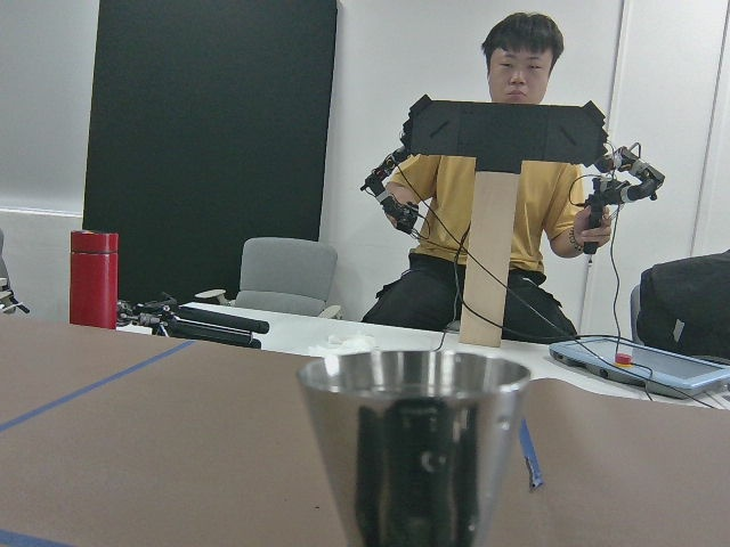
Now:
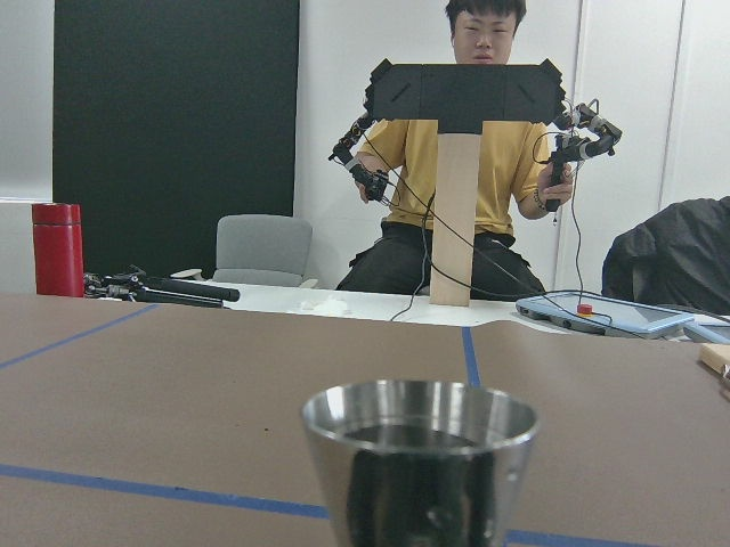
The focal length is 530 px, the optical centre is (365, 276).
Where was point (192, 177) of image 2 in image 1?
[221, 197]
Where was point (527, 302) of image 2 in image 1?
[561, 347]
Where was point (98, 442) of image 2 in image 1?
[140, 516]
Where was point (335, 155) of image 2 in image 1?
[367, 186]
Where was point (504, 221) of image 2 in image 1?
[535, 258]
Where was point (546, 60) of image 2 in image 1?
[590, 103]
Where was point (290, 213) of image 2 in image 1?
[315, 238]
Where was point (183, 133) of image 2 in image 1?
[214, 154]
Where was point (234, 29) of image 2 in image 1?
[271, 54]
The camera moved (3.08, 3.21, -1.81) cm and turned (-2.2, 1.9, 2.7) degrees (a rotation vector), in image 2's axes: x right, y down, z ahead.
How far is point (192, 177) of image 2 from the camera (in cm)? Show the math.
In image 1: (221, 197)
Lens distortion: small
Without the rotation = (221, 197) rotated by (2.2, -1.9, -2.7) degrees = (197, 183)
Shift in y = 183 - 177 = 6 px, too small to triangulate
Depth ≈ 245.2 cm
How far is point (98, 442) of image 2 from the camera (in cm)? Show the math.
In image 1: (140, 516)
Lens distortion: small
Without the rotation = (140, 516) rotated by (2.2, -1.9, -2.7) degrees = (134, 506)
Shift in y = 506 - 442 = 64 px
Pixels from centre = 506 - 276 = 230 px
Depth = (focal length × move down - pixels from centre × move ahead) / shift = (530 × 3.21 - 230 × (-1.81)) / 64 = (1701.3 - (-416.3)) / 64 = 2117.6 / 64 = 33.1 cm
